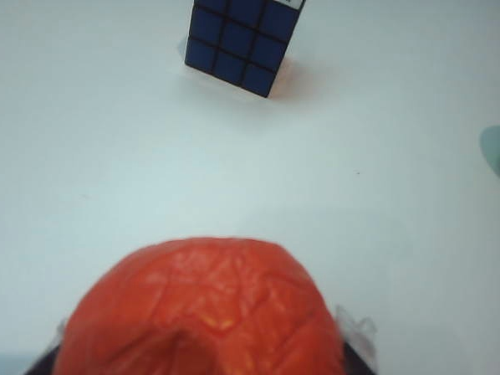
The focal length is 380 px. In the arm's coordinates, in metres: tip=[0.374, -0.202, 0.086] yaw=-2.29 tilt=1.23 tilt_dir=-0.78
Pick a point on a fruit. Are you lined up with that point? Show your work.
Fruit: pixel (200, 293)
Going straight down, the gripper lands at: (202, 354)
Gap right in the image ≈ -0.003 m
Gap up in the image ≈ 0.005 m
Image right, in the arm's axes = (cos(yaw), sin(yaw)) = (cos(-2.29), sin(-2.29)) = (-0.659, -0.752)
Image up, in the arm's axes = (-sin(yaw), cos(yaw)) = (0.752, -0.659)
Move = gap right × image right + gap up × image up = -0.003 × (-0.659, -0.752) + 0.005 × (0.752, -0.659) = (0.006, -0.001) m
Target = tip + move = (0.374, -0.202) + (0.006, -0.001) = (0.380, -0.203) m
Distance to move = √(0.006² + (-0.001)²) = 0.006 m
Lined up (within 0.02 m)? 0.006 < 0.02, so yes
